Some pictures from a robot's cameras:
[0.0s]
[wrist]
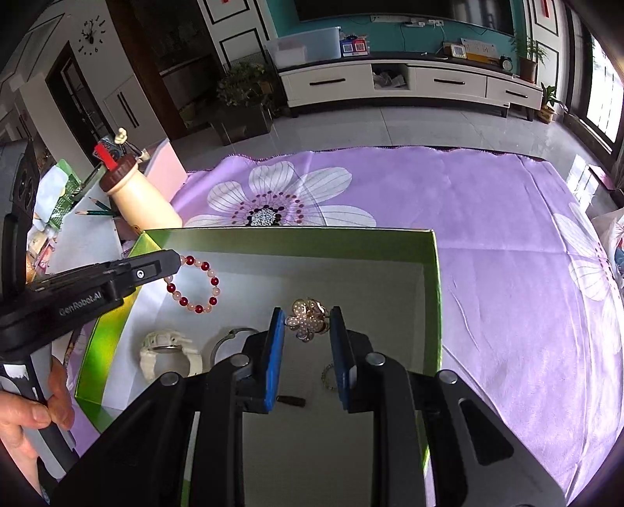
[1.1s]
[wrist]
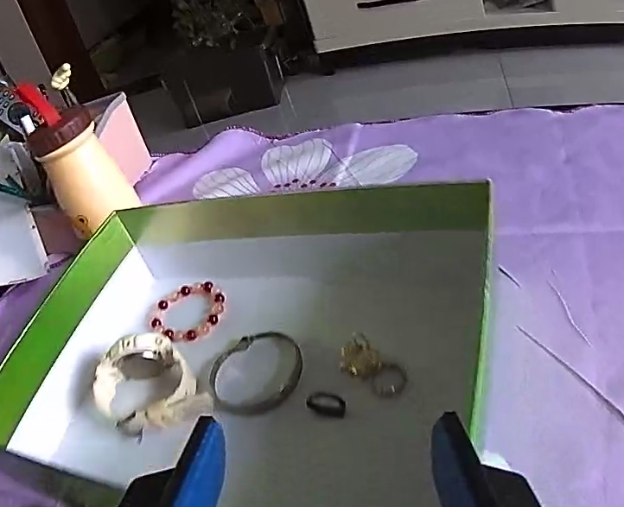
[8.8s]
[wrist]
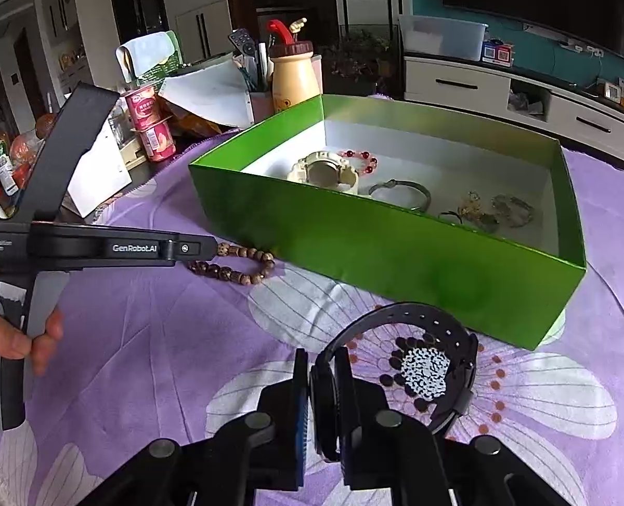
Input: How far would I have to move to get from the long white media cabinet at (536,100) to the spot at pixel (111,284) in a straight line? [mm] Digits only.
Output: 2018
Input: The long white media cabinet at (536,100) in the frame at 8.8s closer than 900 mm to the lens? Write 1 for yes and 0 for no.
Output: 0
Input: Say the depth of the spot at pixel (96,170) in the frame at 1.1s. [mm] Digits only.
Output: 431
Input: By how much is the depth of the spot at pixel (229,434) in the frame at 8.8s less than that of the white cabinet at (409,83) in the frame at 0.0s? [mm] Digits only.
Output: 1101
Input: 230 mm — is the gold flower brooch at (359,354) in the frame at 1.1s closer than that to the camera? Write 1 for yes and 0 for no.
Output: 0
